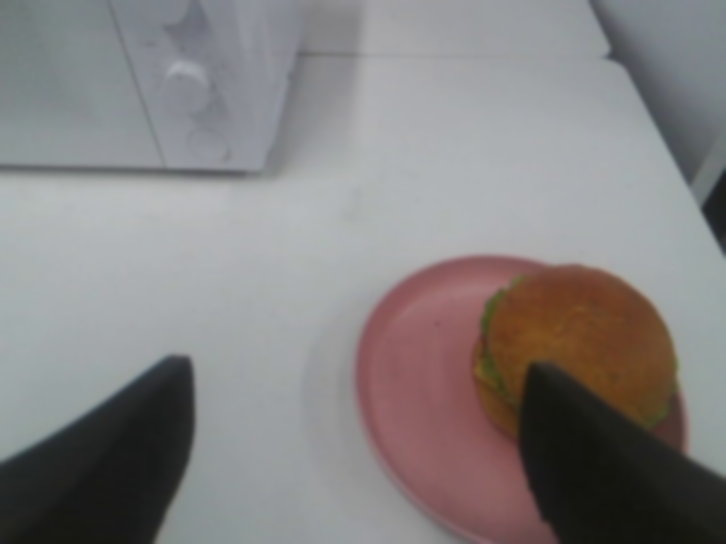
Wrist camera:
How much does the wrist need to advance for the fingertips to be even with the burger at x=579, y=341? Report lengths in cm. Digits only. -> 15.1
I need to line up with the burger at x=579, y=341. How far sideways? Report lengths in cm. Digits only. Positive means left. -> -11.3
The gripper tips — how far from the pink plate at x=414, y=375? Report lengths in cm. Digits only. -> 28.0
